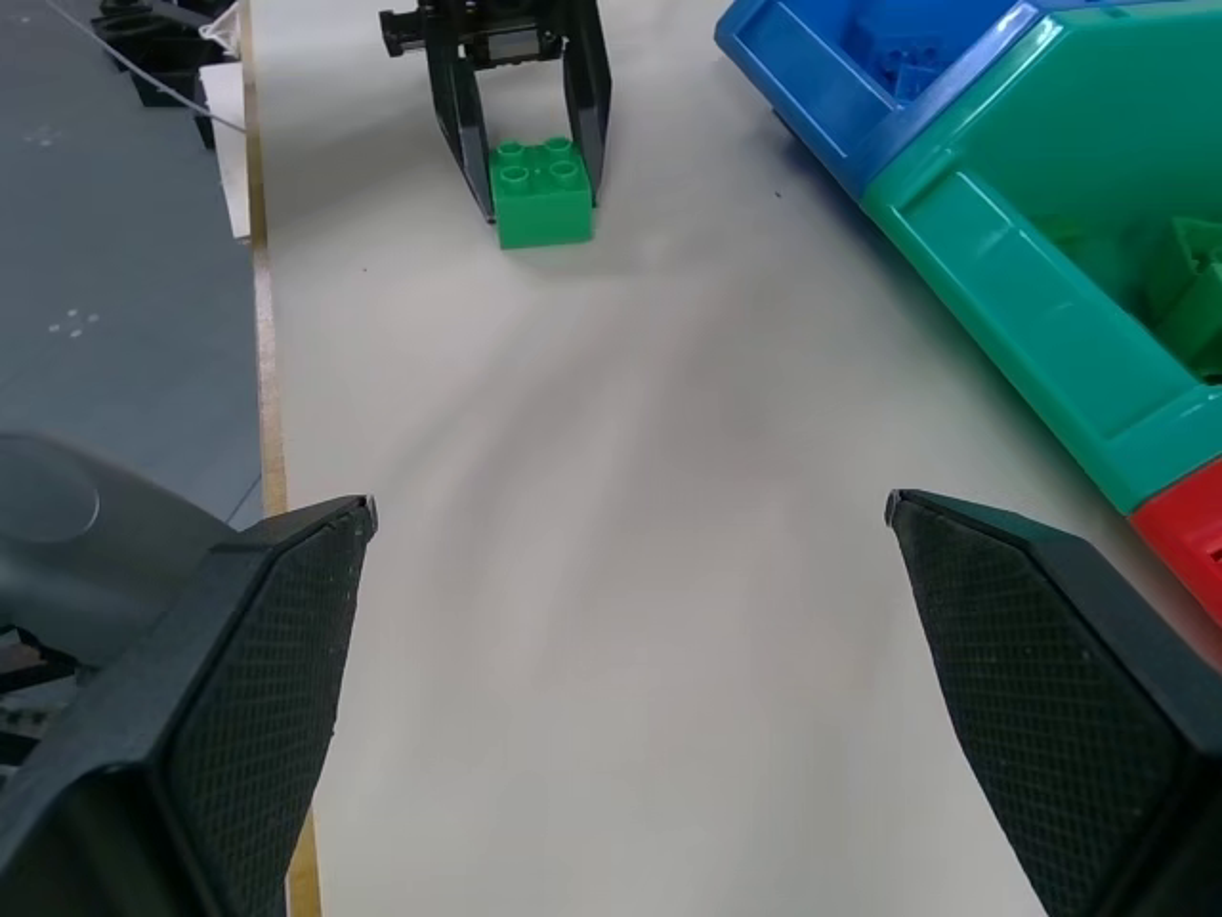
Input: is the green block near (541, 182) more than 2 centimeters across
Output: yes
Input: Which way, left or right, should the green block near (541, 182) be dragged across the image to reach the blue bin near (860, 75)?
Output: right
